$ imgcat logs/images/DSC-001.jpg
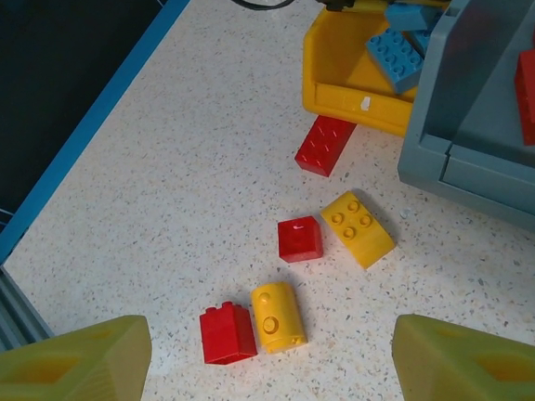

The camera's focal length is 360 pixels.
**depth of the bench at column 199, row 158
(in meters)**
0.423

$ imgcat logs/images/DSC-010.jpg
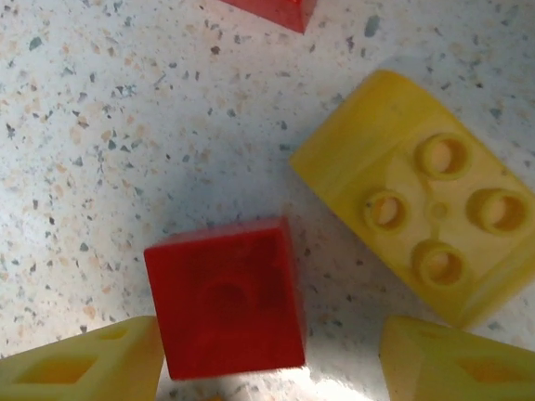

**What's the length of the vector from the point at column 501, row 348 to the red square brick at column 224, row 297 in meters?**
0.056

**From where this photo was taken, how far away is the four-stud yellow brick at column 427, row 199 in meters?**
0.076

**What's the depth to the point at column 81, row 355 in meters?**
0.070

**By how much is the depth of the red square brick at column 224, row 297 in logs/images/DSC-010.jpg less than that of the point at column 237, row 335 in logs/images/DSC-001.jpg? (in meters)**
0.203

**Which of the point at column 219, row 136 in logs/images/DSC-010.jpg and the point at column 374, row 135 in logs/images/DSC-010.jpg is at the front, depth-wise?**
point at column 374, row 135 in logs/images/DSC-010.jpg

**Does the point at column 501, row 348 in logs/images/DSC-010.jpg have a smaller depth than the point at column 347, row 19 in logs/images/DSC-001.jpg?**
yes

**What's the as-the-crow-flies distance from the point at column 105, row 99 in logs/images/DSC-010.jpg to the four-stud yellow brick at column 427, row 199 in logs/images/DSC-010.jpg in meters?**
0.089

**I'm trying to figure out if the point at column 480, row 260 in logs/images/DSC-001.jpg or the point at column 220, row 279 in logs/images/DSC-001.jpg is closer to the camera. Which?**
point at column 480, row 260 in logs/images/DSC-001.jpg

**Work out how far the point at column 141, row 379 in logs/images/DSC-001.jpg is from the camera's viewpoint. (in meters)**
0.089

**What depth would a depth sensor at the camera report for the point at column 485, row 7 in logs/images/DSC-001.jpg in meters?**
0.232

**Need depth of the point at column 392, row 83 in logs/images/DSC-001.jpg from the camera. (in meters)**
0.339

